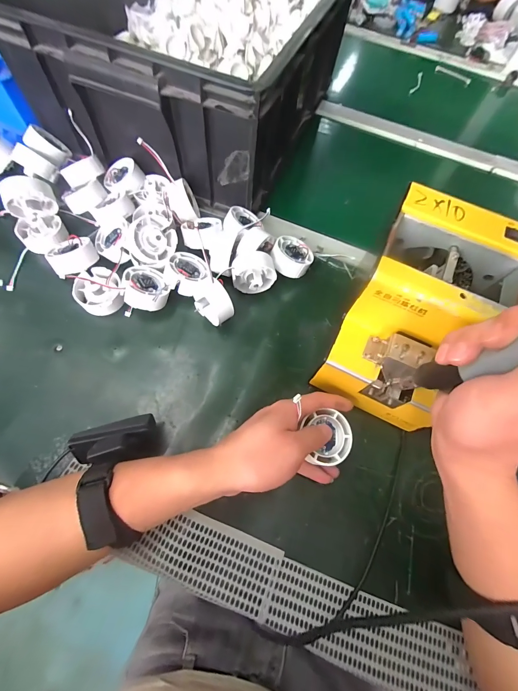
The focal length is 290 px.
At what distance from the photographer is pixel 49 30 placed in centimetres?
31.3

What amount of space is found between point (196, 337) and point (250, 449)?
0.179m

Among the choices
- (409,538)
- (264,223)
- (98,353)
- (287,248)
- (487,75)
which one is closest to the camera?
(409,538)

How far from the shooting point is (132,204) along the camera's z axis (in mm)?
408

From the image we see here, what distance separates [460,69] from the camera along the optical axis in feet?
2.253

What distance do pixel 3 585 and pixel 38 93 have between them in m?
0.543

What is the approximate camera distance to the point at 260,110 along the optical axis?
1.014 feet

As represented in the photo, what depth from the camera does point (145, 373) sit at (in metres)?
0.344

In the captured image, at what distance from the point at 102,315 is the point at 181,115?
26.3 centimetres

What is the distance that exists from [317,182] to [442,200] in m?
0.887

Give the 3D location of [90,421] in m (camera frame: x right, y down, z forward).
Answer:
(-0.182, 0.081, 0.317)

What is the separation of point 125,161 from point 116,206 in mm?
91

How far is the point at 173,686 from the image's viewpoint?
1.041 feet

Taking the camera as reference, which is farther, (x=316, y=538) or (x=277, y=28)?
(x=277, y=28)

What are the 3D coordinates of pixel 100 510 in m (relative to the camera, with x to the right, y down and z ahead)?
(-0.118, 0.123, 0.220)

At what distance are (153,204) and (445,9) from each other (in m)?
1.035

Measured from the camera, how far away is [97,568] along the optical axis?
88.9 cm

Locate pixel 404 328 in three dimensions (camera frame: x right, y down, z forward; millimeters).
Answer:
(135, -16, 274)

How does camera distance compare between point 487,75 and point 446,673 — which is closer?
point 446,673

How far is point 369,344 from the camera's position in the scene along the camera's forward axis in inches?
11.01

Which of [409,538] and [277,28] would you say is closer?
[409,538]

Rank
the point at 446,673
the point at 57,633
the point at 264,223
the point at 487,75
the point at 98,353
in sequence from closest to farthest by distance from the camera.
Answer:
1. the point at 446,673
2. the point at 98,353
3. the point at 264,223
4. the point at 487,75
5. the point at 57,633

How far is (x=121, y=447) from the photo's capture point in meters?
0.254
